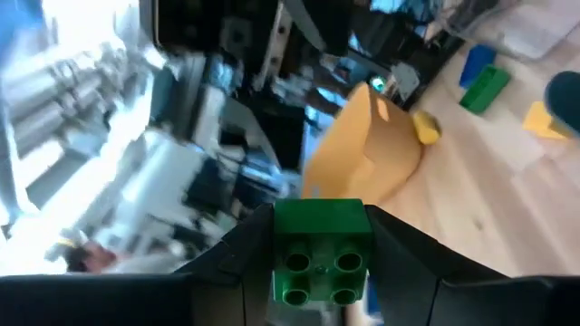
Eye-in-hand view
**A tool is carried from the green block at (323, 231) straight over to the yellow block at (426, 123). Does it head right or left in the picture?**
right

**For the green block at (323, 231) and the blue block at (482, 54) to be equally far from the camera by moving only the blue block at (482, 54), should the blue block at (482, 54) go toward the camera or away from the camera?**
toward the camera

**Cropping slivers off the image's upper edge, which object is lost sooner, the yellow block at (426, 123) or the green block at (323, 231)?**
the yellow block

**Turn this photo 90° to the right: does the green block at (323, 231) end up above or below the yellow block at (426, 123)?**
above

